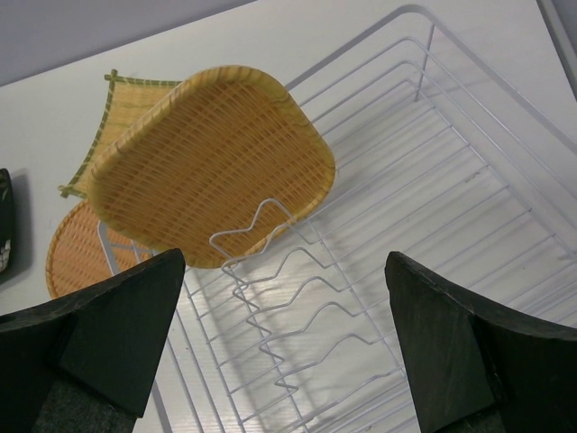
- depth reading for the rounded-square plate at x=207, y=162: 30.6 centimetres
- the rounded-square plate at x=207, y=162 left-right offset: Left by 7.2 centimetres
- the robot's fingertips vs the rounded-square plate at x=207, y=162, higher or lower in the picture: Lower
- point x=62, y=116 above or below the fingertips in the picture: Above
